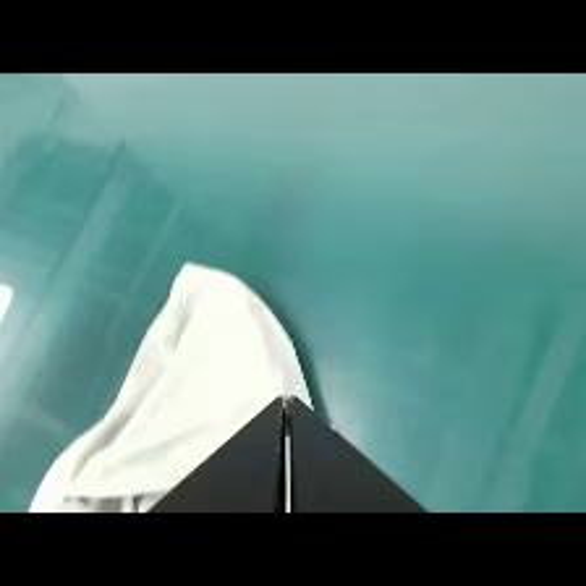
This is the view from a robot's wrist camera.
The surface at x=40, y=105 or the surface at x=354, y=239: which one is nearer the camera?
surface at x=354, y=239
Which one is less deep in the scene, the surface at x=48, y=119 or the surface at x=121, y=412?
surface at x=121, y=412
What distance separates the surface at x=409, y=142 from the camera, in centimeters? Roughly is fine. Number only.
52
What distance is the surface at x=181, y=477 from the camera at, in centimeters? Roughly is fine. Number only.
48
